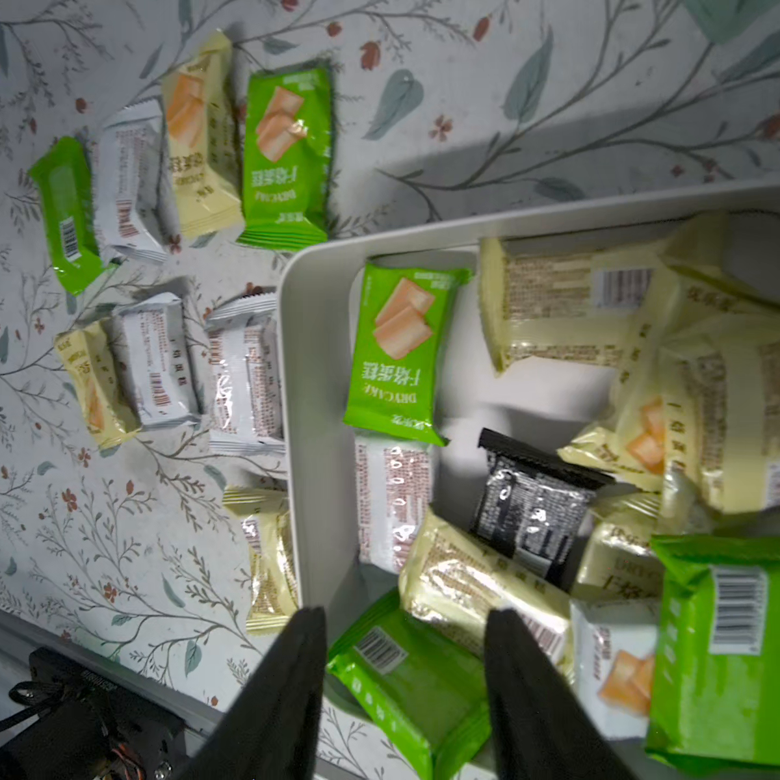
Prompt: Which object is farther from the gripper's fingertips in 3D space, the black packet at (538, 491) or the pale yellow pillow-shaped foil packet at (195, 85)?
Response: the pale yellow pillow-shaped foil packet

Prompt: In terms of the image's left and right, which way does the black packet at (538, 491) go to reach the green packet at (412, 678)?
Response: left

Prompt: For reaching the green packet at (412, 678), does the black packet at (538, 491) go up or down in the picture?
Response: down

